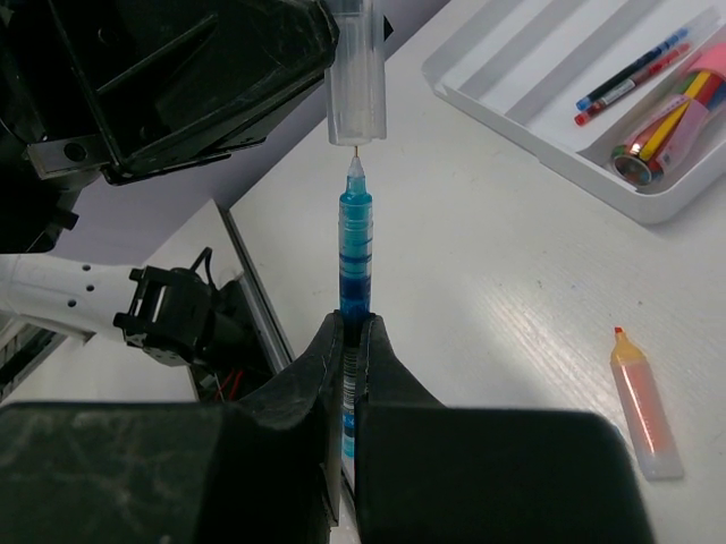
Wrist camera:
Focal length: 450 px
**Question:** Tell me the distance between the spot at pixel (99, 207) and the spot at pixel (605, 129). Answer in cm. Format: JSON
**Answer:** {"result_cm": 66.6}

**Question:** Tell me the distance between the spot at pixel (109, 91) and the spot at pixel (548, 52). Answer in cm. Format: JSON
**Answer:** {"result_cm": 49.6}

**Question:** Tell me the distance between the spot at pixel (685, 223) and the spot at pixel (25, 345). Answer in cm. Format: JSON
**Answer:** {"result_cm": 107.0}

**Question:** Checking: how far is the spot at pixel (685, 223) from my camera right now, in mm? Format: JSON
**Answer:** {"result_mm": 345}

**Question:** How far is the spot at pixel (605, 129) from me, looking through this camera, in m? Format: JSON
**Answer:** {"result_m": 0.413}

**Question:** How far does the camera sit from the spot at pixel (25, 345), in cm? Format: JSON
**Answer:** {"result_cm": 85.6}

